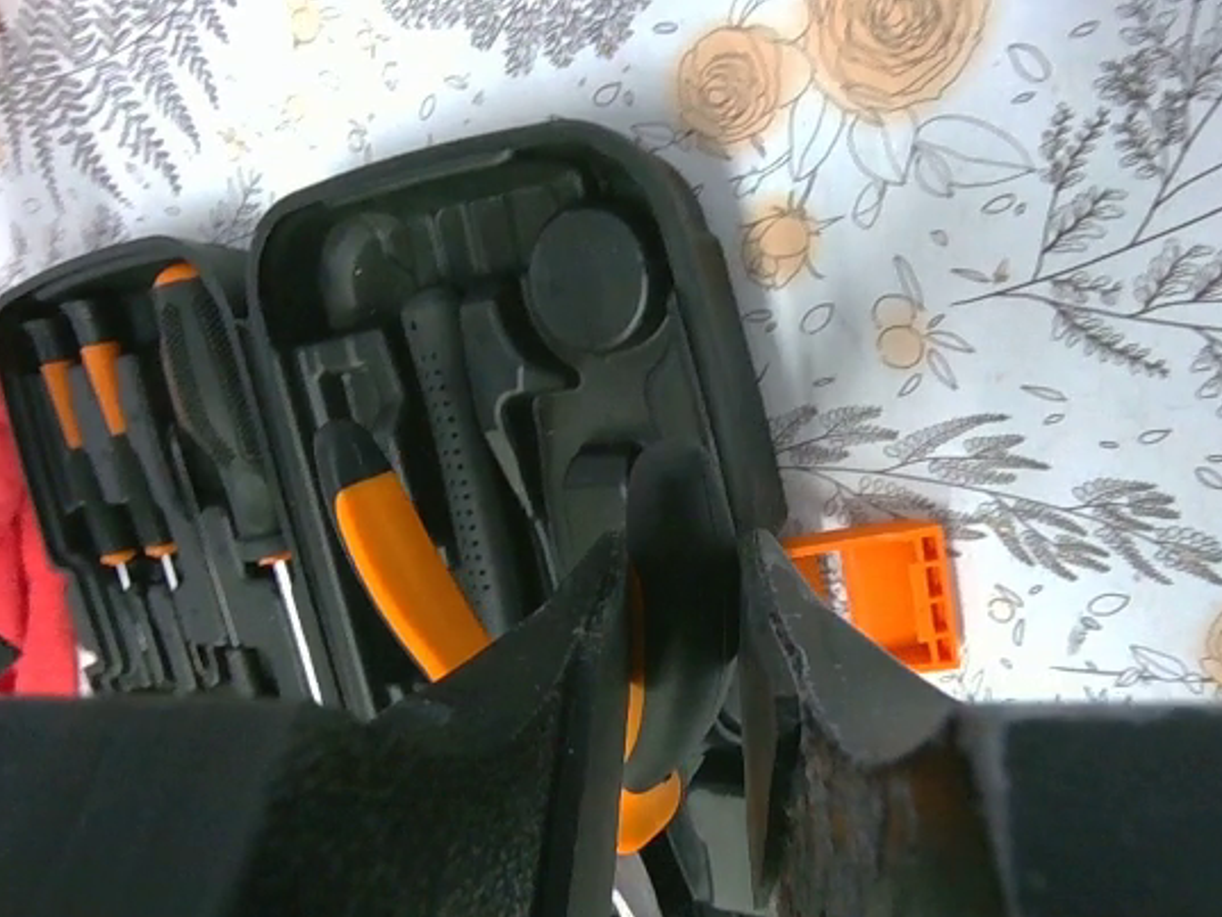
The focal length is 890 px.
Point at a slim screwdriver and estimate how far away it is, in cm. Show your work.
Location: (94, 331)
Edges: (82, 300), (174, 588)
Span in pixels = sqrt((174 - 82)**2 + (588 - 300)**2) = 302 px
True span ~ 10.7 cm
Distance = focal length * true span / span in pixels = 890 * 10.7 / 302 = 31.5 cm
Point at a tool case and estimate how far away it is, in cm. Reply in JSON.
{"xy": [508, 301], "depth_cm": 23.5}
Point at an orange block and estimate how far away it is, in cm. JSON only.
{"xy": [893, 563], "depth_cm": 21.3}
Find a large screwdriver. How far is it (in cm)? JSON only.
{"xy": [199, 358], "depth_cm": 26.9}
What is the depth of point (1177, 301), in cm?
18.0
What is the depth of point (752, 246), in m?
0.218
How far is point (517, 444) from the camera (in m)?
0.245
